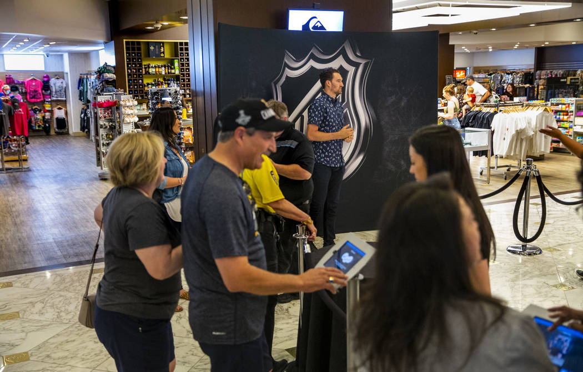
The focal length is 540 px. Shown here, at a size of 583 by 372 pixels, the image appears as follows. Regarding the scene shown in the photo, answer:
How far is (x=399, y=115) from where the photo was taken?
229 inches

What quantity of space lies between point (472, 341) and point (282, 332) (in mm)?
2730

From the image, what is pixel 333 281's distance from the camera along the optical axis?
161cm

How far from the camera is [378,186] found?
5863 millimetres

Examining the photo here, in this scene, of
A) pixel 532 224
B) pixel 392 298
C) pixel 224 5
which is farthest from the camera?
pixel 532 224

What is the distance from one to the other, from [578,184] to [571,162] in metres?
2.78

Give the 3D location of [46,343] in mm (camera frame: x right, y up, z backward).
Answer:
(-1614, -1043, -3568)

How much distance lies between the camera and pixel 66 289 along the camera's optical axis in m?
4.50

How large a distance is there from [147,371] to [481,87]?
11297 millimetres

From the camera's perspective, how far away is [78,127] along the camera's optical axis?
770 inches

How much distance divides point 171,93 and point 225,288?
6.46 m

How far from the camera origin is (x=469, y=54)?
2628 cm

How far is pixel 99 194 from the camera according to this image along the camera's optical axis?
854cm

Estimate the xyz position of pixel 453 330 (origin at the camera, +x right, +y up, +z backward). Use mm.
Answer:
(317, -283, -1057)

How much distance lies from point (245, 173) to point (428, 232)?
211 centimetres

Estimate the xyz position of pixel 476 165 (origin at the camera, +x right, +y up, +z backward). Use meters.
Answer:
(3.64, 0.41, -10.67)

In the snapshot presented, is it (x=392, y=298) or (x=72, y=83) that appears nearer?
(x=392, y=298)

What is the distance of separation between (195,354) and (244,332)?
1813 millimetres

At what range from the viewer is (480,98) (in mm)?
11836

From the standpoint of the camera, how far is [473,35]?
1753cm

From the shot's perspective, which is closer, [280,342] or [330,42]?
[280,342]

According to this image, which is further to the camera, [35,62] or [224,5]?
[35,62]

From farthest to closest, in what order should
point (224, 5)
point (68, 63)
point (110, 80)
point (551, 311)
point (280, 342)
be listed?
point (68, 63), point (110, 80), point (224, 5), point (280, 342), point (551, 311)
